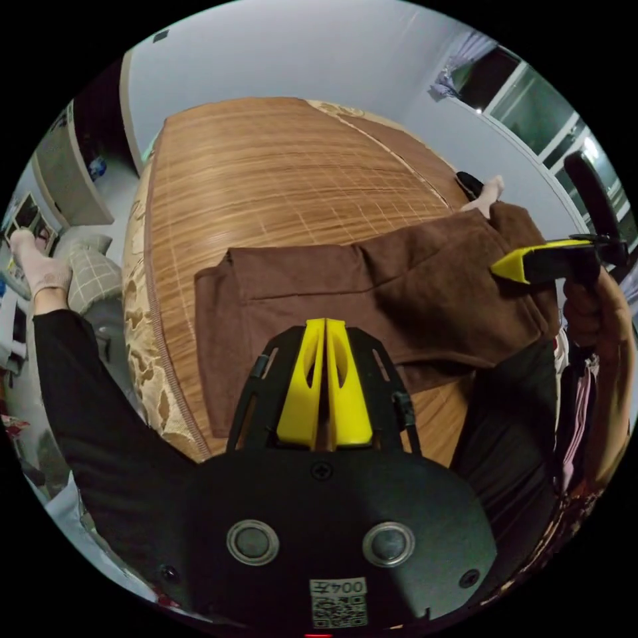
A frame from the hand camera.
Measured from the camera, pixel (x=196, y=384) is 18.8 cm away.
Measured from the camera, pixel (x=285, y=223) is 29.4 cm away.
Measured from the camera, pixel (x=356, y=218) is 34.6 cm away.
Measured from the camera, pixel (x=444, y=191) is 55.6 cm away.
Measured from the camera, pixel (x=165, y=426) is 16.1 cm away.
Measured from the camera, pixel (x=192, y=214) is 25.1 cm away.
